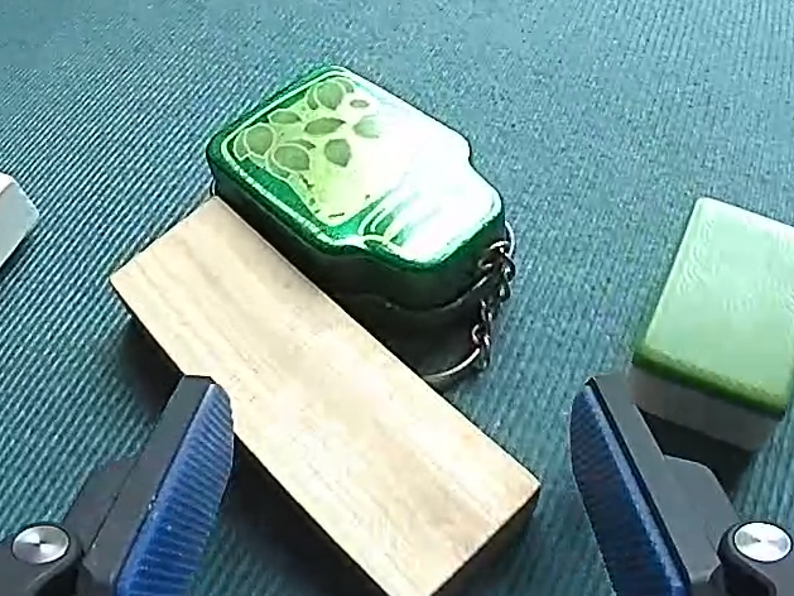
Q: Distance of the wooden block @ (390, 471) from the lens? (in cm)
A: 12.0
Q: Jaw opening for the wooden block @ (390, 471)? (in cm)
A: 3.0
